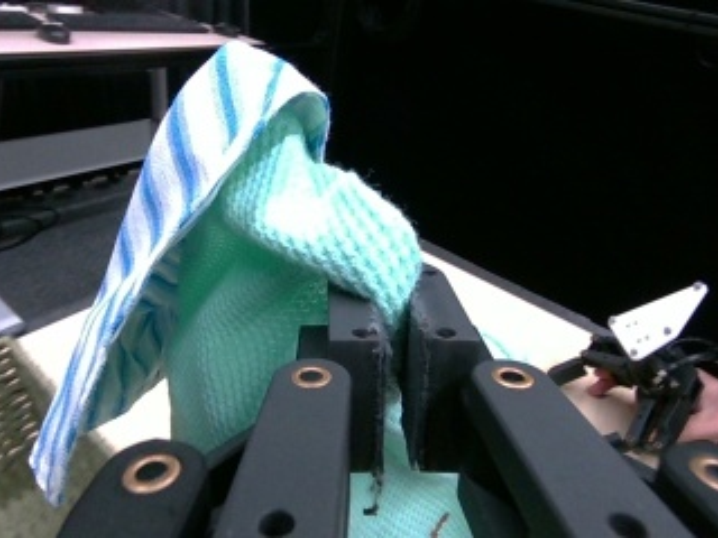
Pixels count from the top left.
Give me the direct distance from point (642, 357) to point (474, 290). In millimeters, please. Just the number. 262
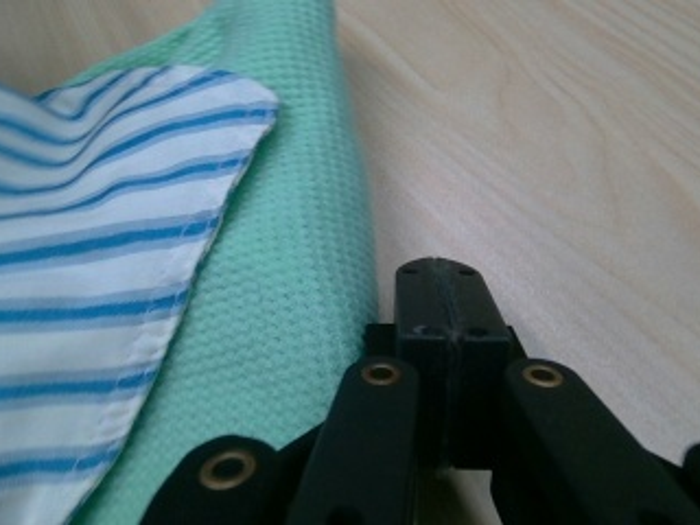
Give me the direct distance from point (197, 31) to point (449, 274). In millimeters, please. Just the number. 110
